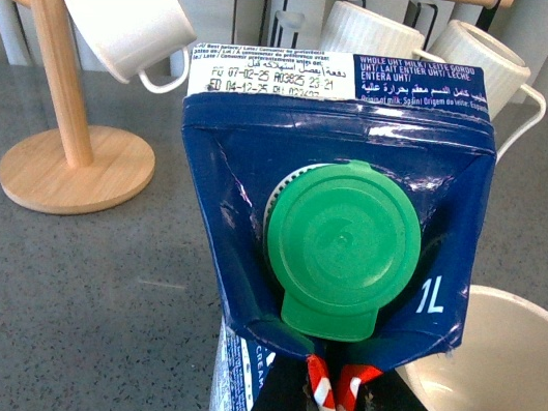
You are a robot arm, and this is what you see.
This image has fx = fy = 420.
Find the distance between the round green cap @ <343, 245> and the camera.
=> 3.1 inches
how far away is point <431, 195> from the round green cap @ <343, 245>
=> 0.9 inches
Between point <39, 303> and point <407, 282>, which is nearer the lens?
=> point <407, 282>
Estimate, in the real 3D scene, the distance from point <10, 392> to point <300, 233>.
=> 8.6 inches
Is it point <498, 269> or point <325, 122> that's farther from the camera?
=> point <498, 269>
how far away is point <431, 195> from the camera in this shot
=> 3.4 inches
